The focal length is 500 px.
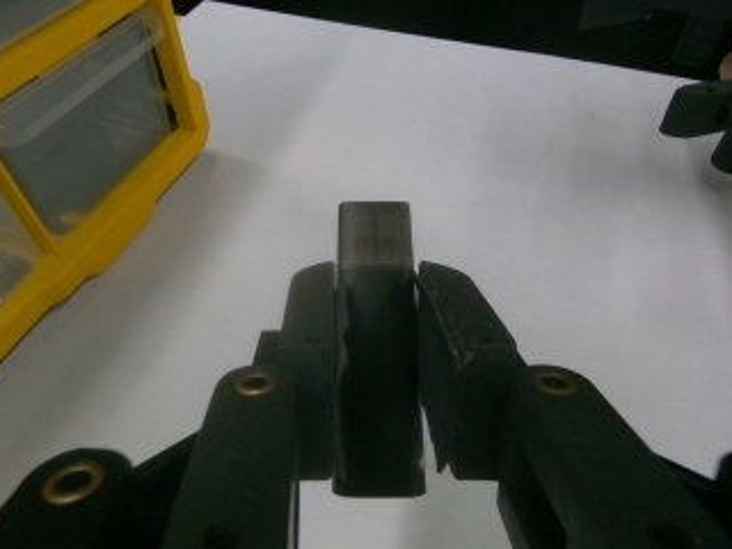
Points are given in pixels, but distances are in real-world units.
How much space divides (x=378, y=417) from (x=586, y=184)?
0.307 m

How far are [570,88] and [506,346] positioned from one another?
40.8 centimetres

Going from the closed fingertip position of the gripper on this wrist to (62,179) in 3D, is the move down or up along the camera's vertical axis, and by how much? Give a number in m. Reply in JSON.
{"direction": "up", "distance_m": 0.055}

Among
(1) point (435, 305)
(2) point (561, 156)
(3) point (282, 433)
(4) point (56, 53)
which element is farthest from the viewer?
(2) point (561, 156)

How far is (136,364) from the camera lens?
237mm

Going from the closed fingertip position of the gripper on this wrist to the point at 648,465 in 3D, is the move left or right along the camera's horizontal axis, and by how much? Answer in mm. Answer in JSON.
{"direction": "right", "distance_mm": 29}

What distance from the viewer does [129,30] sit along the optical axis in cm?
24.3

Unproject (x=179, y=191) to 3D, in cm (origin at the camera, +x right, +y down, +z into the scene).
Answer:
(-12.3, -5.5, 31.6)

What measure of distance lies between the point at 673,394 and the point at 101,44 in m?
0.325

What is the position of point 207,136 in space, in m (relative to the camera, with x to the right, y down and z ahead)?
(-0.109, -0.095, 0.330)

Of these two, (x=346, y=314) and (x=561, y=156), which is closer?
(x=346, y=314)

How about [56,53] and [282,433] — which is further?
[56,53]

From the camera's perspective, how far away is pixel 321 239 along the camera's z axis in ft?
0.975

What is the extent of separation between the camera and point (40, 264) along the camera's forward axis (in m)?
0.240

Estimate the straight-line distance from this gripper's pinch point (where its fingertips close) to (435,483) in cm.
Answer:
13.4

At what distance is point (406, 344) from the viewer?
8.9cm

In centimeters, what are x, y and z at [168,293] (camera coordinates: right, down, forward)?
(-10.9, 1.1, 26.5)

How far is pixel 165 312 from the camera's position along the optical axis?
0.843 ft

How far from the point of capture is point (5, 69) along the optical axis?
0.189 metres

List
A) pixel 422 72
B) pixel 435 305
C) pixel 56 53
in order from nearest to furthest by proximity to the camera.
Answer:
1. pixel 435 305
2. pixel 56 53
3. pixel 422 72

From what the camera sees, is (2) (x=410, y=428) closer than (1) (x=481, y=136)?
Yes

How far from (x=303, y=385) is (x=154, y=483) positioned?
24 millimetres

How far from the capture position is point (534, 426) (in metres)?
0.064

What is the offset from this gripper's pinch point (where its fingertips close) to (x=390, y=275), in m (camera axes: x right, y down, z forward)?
(0.002, -0.006, -0.024)

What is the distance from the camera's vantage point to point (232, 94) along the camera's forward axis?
388 millimetres

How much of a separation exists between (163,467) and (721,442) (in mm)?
258

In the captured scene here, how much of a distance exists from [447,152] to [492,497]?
0.231 metres
